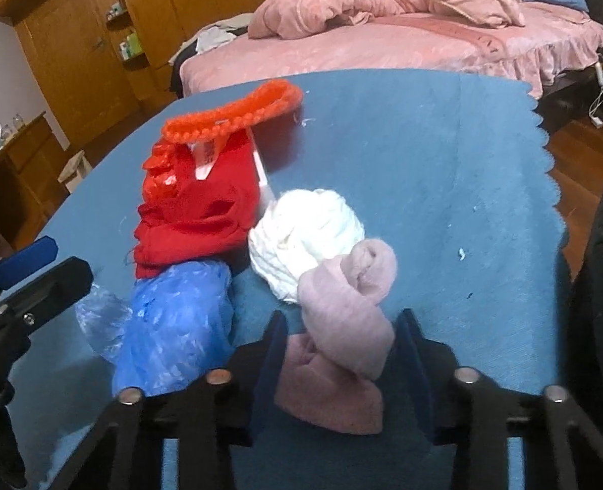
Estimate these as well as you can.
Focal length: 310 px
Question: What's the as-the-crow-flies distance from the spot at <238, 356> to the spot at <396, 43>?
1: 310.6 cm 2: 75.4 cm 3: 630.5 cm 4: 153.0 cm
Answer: 2

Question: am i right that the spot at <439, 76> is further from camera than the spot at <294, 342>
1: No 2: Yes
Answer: 2

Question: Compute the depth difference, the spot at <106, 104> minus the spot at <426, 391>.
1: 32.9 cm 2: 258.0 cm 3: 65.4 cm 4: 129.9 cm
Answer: 2

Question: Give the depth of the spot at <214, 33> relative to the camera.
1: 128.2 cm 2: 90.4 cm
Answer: 1

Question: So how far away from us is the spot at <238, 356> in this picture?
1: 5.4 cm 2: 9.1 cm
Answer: 2

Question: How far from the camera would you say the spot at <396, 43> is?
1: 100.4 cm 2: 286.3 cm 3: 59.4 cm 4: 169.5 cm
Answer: 3

